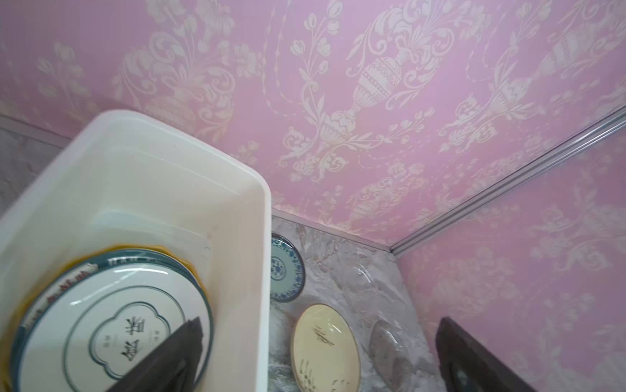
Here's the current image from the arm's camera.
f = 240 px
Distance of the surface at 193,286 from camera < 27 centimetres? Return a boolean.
false
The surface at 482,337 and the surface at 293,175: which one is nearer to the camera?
the surface at 293,175
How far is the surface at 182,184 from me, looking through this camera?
39.4 centimetres
